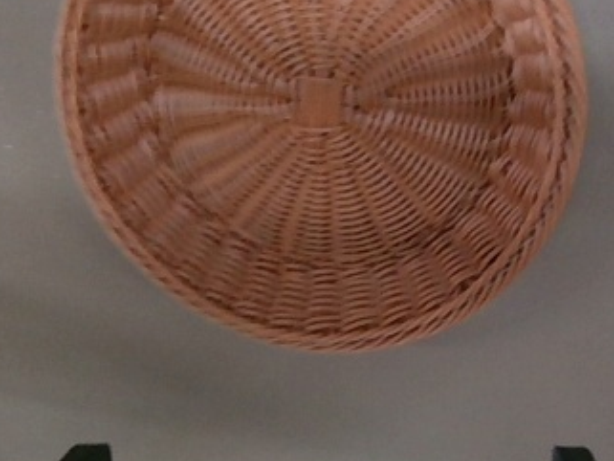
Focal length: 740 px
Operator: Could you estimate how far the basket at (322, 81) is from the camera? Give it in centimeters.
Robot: Around 44.1 cm
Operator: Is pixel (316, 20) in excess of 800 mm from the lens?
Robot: No
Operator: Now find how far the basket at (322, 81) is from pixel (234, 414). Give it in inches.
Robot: Around 10.3 in
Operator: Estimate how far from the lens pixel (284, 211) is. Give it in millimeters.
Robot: Around 479 mm
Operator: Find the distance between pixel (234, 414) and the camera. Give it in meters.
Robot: Around 0.562 m
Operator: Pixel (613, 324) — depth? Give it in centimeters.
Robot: Around 46.9 cm
